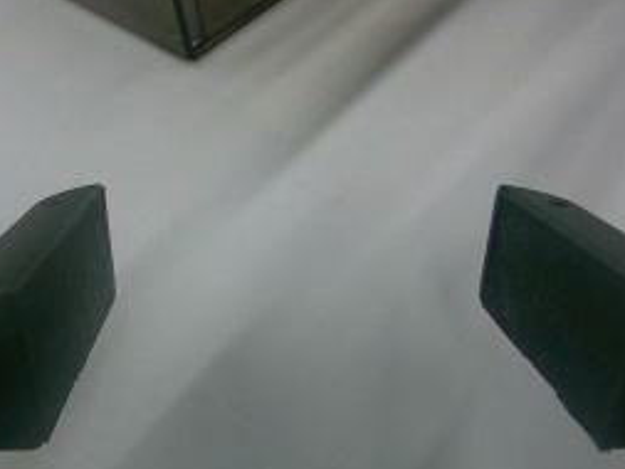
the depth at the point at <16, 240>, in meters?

Approximately 0.08 m.

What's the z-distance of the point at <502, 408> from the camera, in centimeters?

The point at <502, 408> sits about 11 cm away.

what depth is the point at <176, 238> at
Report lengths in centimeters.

Its depth is about 14 cm.

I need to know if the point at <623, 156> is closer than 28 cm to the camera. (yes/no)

yes

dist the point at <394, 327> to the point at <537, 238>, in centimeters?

Roughly 5 cm in a straight line.

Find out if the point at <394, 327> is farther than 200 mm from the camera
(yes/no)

no

